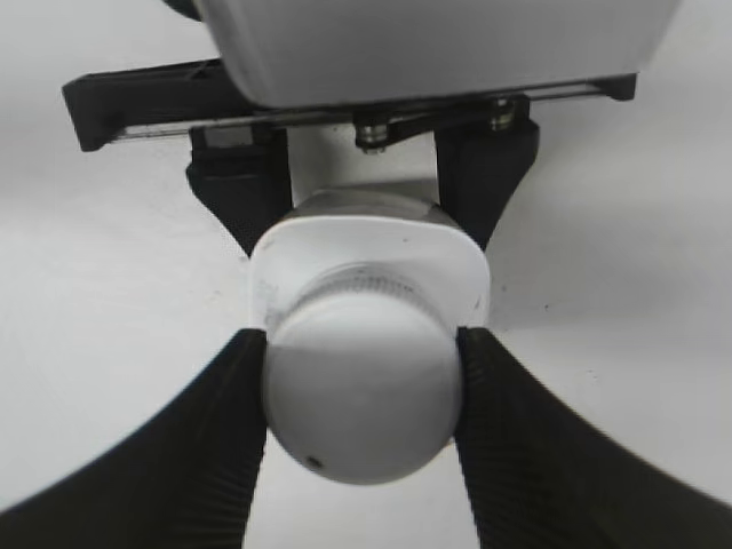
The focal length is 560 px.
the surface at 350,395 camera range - 102 mm
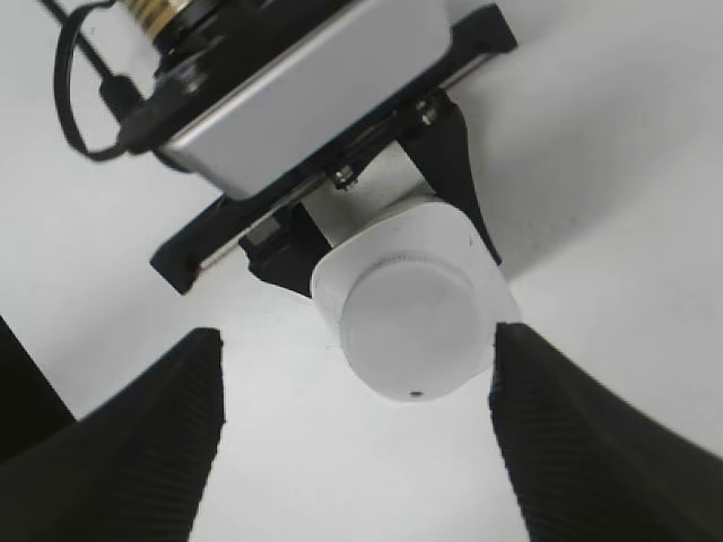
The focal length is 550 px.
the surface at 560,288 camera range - 255 mm
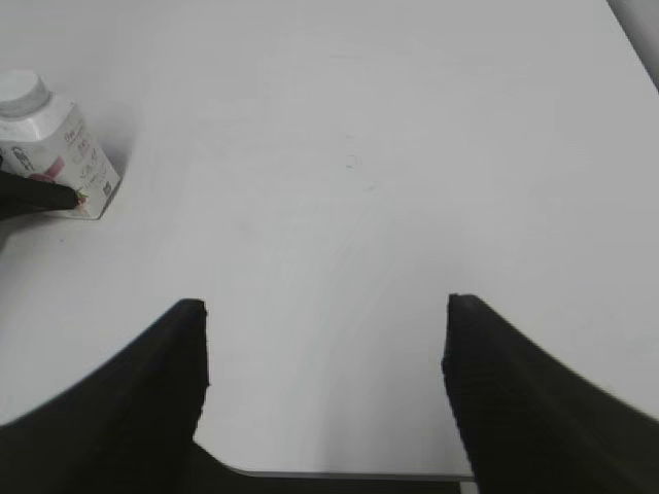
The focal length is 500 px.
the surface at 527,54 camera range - 557 mm
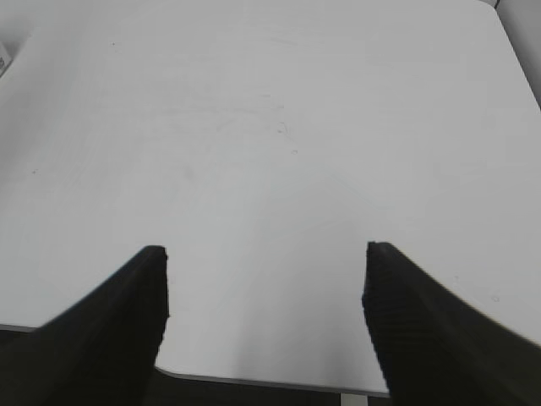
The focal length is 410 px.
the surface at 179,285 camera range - 355 mm
